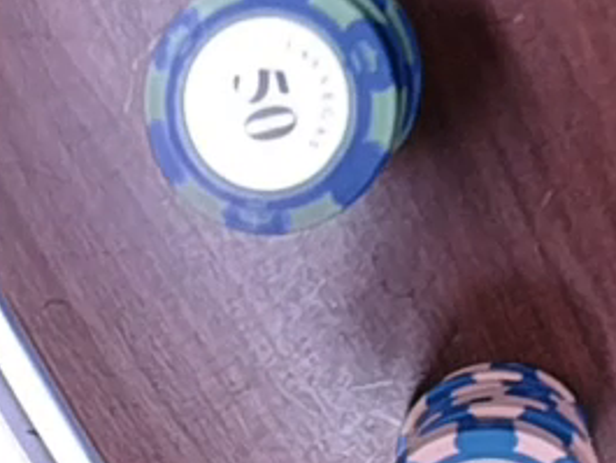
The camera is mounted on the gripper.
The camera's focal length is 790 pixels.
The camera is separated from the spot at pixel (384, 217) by 6.3 inches.
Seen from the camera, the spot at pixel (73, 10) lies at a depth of 6.6 inches.
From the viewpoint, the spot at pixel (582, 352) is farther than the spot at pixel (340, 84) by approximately 1.7 inches.
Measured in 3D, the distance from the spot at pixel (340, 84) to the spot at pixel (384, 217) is 2.0 inches.
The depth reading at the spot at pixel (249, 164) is 4.7 inches.
